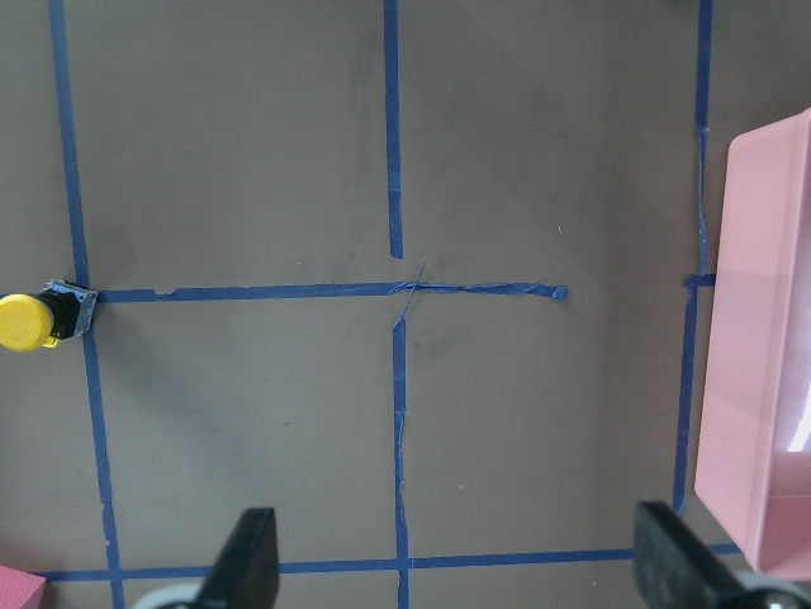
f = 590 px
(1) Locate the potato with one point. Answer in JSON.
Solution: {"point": null}
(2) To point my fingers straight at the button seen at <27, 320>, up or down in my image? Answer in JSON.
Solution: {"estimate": "up"}
